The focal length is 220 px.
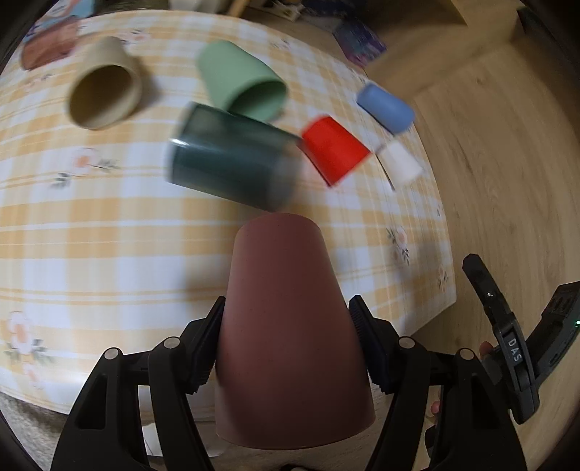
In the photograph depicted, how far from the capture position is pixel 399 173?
0.981 feet

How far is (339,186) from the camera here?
26.5 cm

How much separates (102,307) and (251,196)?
0.477 feet

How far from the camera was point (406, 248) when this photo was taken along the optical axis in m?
0.32

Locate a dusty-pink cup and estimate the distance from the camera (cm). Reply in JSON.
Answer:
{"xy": [290, 325], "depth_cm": 7.8}

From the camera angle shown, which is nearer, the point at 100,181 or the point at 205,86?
the point at 100,181

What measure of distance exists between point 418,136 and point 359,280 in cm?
51.4

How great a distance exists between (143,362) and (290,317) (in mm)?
64

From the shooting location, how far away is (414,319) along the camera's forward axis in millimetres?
298

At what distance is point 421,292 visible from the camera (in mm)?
322

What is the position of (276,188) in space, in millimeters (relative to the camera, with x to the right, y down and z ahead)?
(-9, -37, 155)

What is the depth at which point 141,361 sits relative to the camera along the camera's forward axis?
0.07m

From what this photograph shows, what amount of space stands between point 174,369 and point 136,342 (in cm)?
10.4

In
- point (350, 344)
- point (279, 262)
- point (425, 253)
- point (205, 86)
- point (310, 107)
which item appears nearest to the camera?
point (350, 344)

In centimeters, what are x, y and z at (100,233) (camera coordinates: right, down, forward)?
(-14.5, -0.5, 12.7)

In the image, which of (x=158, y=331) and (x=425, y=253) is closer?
(x=158, y=331)

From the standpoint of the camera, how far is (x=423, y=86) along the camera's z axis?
43.9cm

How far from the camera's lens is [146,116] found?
0.16 metres
